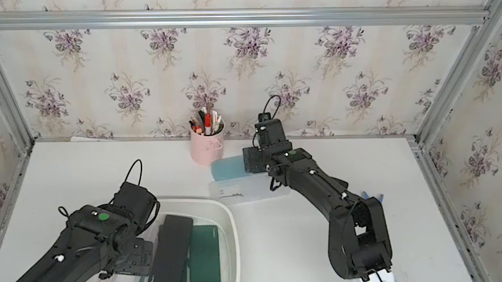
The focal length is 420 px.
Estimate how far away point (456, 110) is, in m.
1.15
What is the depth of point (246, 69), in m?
1.11
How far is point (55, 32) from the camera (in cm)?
101.0
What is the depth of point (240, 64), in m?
1.10
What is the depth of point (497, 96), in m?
0.98
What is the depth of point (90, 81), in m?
1.11
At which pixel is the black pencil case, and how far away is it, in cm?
(170, 250), 96.1 cm
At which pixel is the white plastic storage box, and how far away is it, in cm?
(194, 242), 99.3 cm
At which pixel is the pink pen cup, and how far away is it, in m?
(205, 149), 1.116 m
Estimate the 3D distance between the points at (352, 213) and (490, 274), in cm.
54.0
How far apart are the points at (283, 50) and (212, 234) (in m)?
0.50
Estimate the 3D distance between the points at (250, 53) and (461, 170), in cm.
64.6
